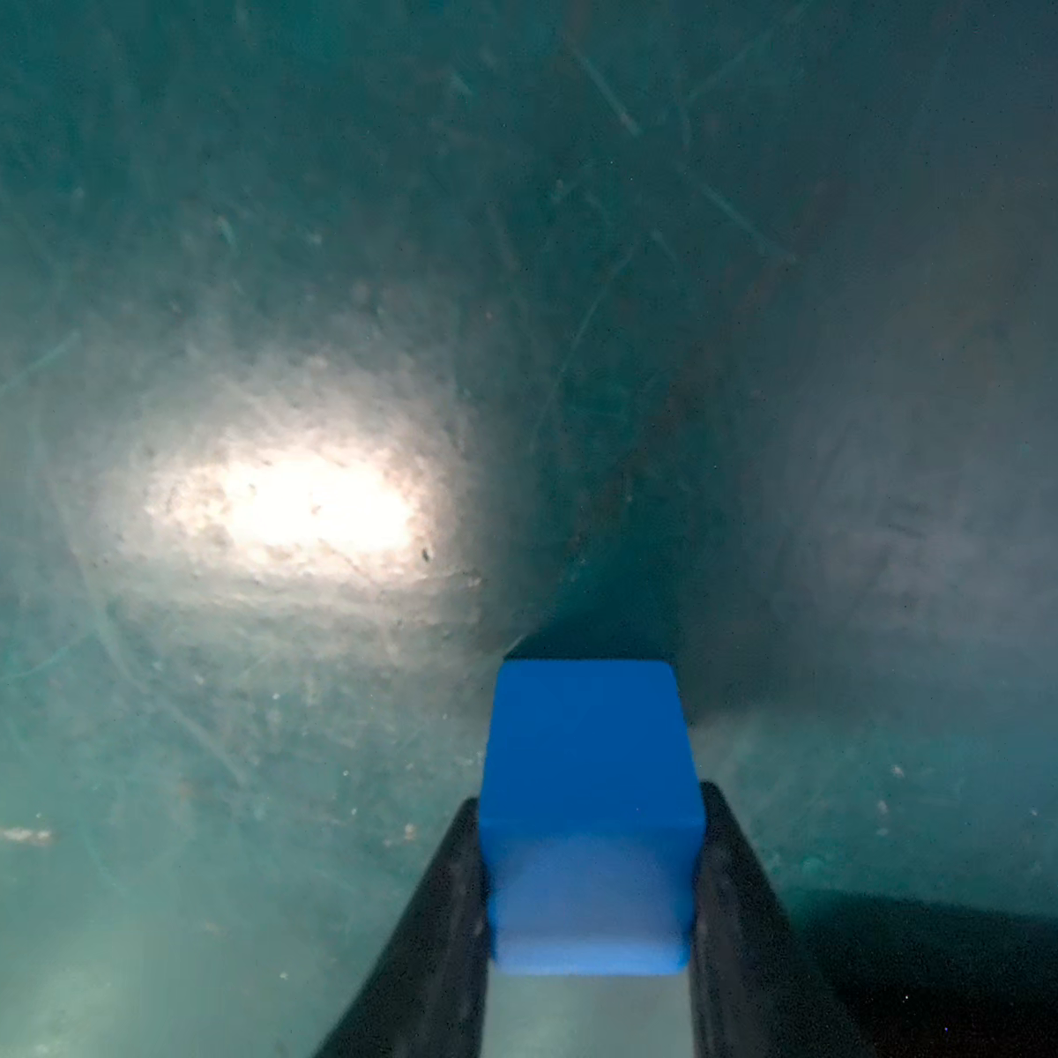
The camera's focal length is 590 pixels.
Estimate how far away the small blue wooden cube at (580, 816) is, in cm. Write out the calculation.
Actual size ≈ 2.9 cm
Opposite edges: (479, 816), (703, 818)
Size in pixels = √((703 − 479)² + (818 − 816)²) = 224 px
Distance = focal length × actual size / size in pixels = 590 × 2.9 / 224 = 7.6 cm
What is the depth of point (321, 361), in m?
0.08
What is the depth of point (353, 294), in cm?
8.0
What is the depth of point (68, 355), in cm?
8.3
